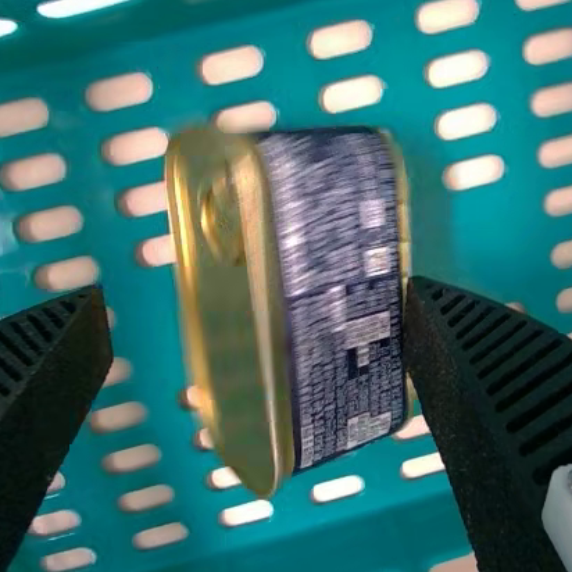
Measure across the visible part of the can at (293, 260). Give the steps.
True size ≈ 8.3 cm
Opposite edges: (281, 132), (314, 465)
Size in pixels = √((314 - 281)² + (465 - 132)²) = 335 px
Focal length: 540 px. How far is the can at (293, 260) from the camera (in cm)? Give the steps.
Distance from the camera = focal length × true size / size in pixels = 540 × 8.3 / 335 = 13.4 cm
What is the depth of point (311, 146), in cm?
12.3
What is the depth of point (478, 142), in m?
0.17
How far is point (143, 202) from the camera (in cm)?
17.2
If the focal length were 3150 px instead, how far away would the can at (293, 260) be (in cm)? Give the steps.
Distance from the camera = focal length × true size / size in pixels = 3150 × 8.3 / 335 = 78.0 cm
